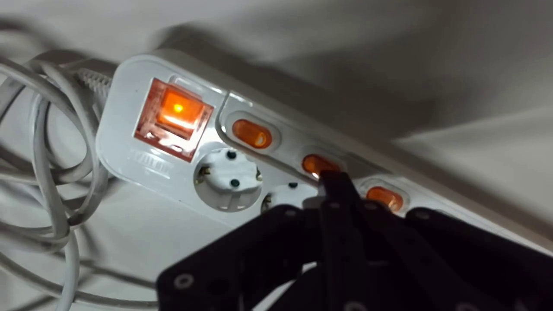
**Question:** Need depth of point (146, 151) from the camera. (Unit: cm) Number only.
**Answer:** 17.3

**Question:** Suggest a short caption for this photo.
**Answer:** Robot gripper over a power strip

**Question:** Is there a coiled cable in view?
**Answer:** Yes, on the left.

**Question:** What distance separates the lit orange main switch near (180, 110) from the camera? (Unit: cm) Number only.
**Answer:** 16.5

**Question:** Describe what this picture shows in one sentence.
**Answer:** A black gripper reaches over a white power strip with orange switches and round sockets, with its pale cable coiled on the left.

